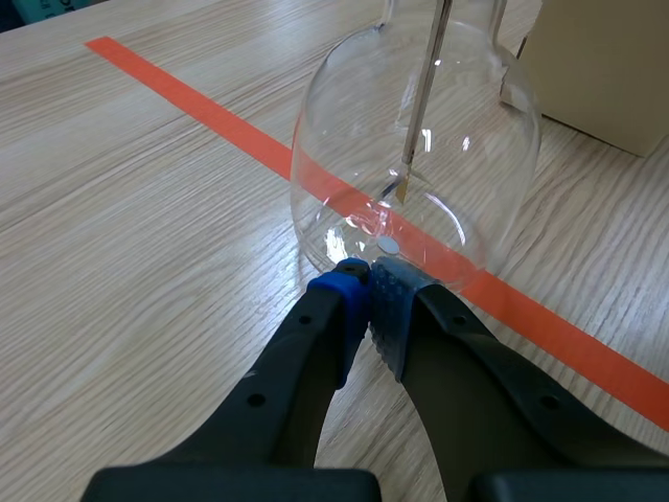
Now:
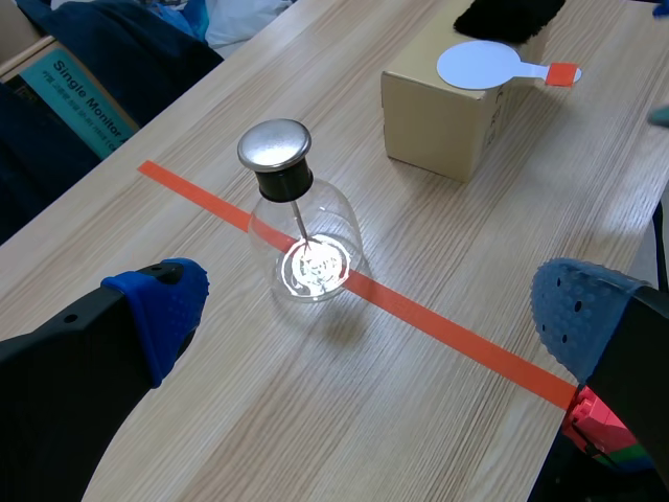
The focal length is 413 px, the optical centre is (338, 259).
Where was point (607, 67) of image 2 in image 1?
out of view
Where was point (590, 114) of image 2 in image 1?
out of view
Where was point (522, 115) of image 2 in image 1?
out of view
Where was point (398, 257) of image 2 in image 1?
[550, 251]
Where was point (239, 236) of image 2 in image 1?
[245, 165]
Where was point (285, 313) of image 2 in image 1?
hidden
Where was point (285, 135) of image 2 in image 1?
out of view
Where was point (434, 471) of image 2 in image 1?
out of view
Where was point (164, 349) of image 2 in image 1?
on the gripper
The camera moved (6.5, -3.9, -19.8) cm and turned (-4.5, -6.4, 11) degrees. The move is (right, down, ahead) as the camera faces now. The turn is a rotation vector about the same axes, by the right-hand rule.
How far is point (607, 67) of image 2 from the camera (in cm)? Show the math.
Same point in image 1: out of view, so can't triangulate
Estimated depth ~ 47.3 cm
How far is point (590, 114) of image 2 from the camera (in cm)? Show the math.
Same point in image 1: out of view, so can't triangulate
Estimated depth ~ 44.0 cm
